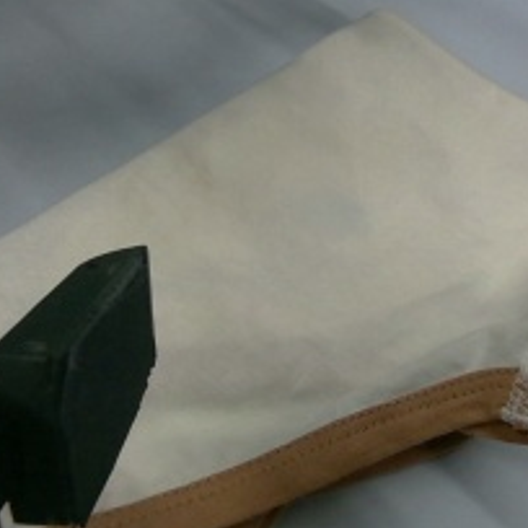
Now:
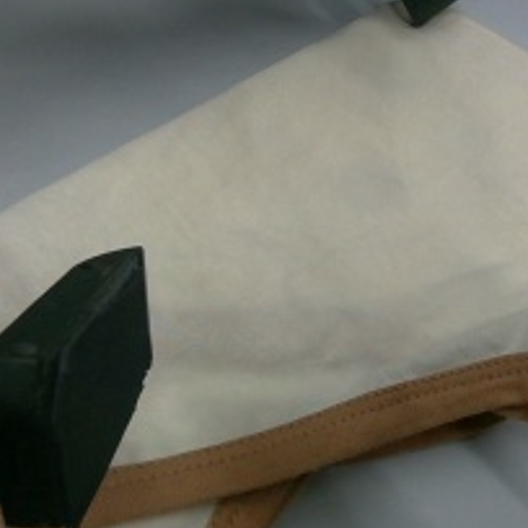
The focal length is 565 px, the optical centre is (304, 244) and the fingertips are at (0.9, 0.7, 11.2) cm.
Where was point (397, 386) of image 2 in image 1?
[363, 412]
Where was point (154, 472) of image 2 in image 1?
[121, 519]
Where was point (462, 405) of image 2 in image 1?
[428, 426]
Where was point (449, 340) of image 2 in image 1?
[412, 362]
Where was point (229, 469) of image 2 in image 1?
[197, 510]
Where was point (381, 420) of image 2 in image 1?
[349, 448]
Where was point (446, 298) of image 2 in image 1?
[408, 322]
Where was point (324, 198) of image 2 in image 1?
[285, 228]
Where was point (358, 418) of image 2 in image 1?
[326, 447]
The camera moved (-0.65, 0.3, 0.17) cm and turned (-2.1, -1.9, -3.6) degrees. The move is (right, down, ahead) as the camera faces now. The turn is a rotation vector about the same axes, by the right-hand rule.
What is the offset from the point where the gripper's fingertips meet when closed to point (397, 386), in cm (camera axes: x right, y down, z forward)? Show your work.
Same point in image 1: (363, 412)
Lens distortion: small
With the camera's turn undone = (363, 412) rotated by (2.1, 1.9, 3.6) degrees = (371, 394)
Disparity in x = 371 - 397 = -26 px
Pixels from centre = 371 - 304 = 67 px
Depth = (focal length * move right - pixels from centre * move ahead) / disparity = (565 * (-0.65) - 67 * 0.17) / (-26) = (-367.25 - 11.39) / (-26) = -378.64 / (-26) = 14.6 cm
Right of the camera = (x - centre x) * depth / focal length = (397 - 304) * 14.6 / 565 = 2.4 cm
Down from the camera = (y - centre y) * depth / focal length = (386 - 244) * 14.6 / 565 = 3.7 cm
From the fingertips = (right, down, depth) - fingertips = (2.4, 3.7, 14.6) - (0.9, 0.7, 11.2) = (1.5, 3.0, 3.4) cm
Is that point where the fingertips would close? no
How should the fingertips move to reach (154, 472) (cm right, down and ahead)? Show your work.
Same point in image 1: (121, 519)
Lens distortion: small
With the camera's turn undone = (121, 519) rotated by (2.1, 1.9, 3.6) degrees = (129, 480)
Disparity in x = 129 - 154 = -25 px
Pixels from centre = 129 - 304 = -175 px
Depth = (focal length * move right - pixels from centre * move ahead) / disparity = (565 * (-0.65) - (-175) * 0.17) / (-25) = (-367.25 - (-29.75)) / (-25) = -337.5 / (-25) = 13.5 cm
Right of the camera = (x - centre x) * depth / focal length = (154 - 304) * 13.5 / 565 = -3.6 cm
Down from the camera = (y - centre y) * depth / focal length = (472 - 244) * 13.5 / 565 = 5.4 cm
From the fingertips = (right, down, depth) - fingertips = (-3.6, 5.4, 13.5) - (0.9, 0.7, 11.2) = (-4.5, 4.7, 2.3) cm
Is that point where the fingertips would close? no
